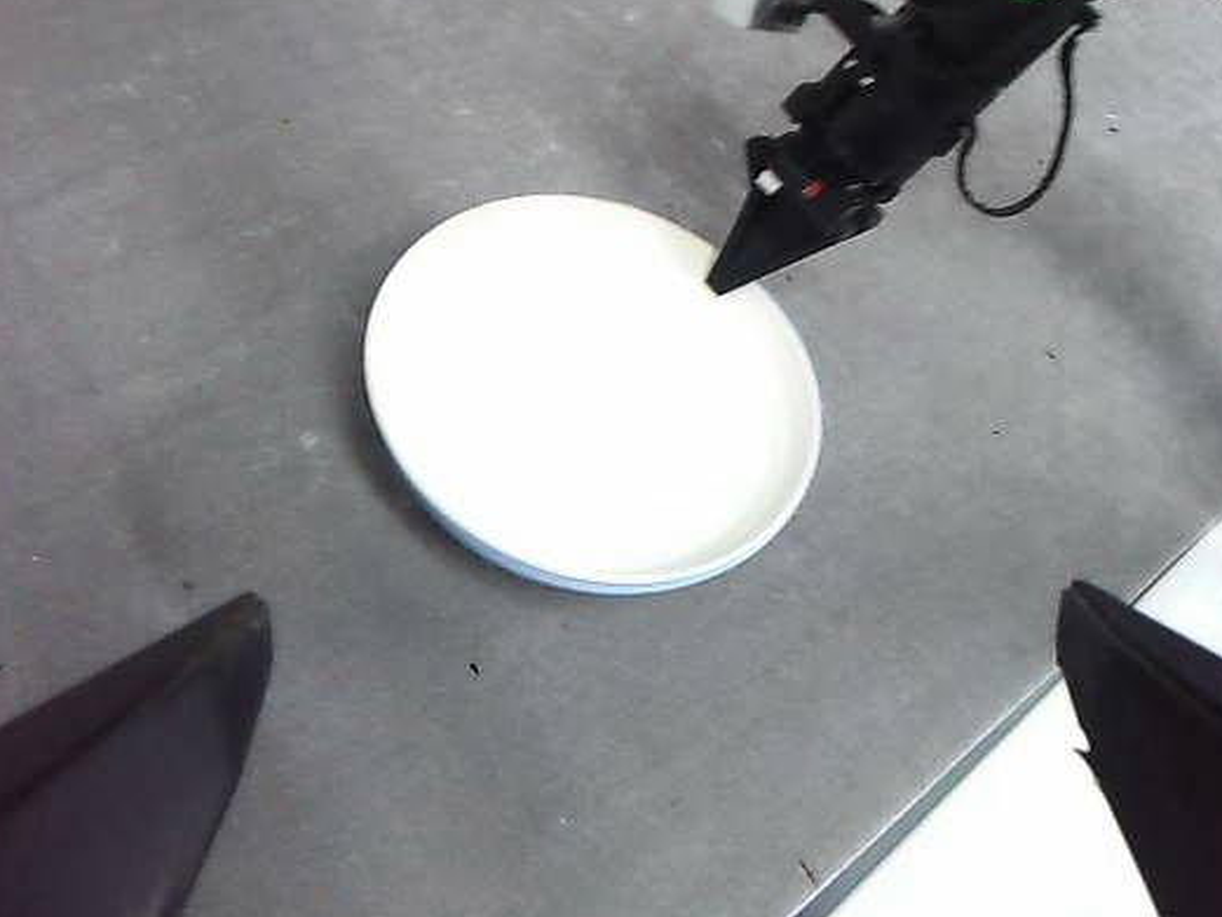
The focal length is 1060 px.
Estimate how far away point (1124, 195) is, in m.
0.755
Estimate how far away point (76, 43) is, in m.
0.623
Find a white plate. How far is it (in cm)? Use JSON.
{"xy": [601, 420], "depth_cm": 51.0}
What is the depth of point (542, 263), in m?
0.548
